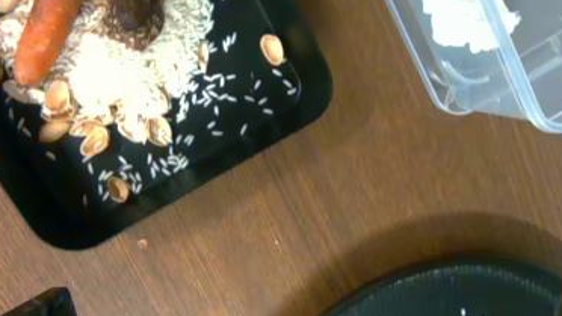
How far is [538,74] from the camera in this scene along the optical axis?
1.151 ft

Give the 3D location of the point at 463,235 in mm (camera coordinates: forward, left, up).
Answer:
(370, -141, -59)

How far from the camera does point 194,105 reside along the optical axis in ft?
1.03

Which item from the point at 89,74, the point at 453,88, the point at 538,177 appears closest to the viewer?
the point at 89,74

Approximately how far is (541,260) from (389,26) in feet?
0.75

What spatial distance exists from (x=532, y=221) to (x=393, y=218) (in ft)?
0.40

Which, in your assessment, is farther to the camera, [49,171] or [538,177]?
[538,177]

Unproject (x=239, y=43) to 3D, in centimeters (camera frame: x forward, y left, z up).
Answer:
(31.7, 2.6, 7.4)

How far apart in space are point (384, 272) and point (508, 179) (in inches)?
4.85

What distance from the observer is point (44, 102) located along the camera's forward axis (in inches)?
11.54

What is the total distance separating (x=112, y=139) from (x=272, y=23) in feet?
0.41

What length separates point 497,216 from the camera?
1.230 feet

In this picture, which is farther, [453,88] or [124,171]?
[453,88]

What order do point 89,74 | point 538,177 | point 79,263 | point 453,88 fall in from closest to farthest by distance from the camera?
point 89,74 < point 79,263 < point 453,88 < point 538,177

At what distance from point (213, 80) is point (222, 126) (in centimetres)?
3.0

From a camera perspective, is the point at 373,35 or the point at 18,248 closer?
the point at 18,248

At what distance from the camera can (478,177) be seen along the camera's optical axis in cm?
36.7

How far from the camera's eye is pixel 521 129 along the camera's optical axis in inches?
14.58

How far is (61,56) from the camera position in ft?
0.94

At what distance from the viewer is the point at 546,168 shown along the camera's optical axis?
379 millimetres

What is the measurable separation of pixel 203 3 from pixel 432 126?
182 millimetres

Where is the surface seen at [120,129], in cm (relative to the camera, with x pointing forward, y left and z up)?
(30.6, 9.7, 1.8)

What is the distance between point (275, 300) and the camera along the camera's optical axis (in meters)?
0.35
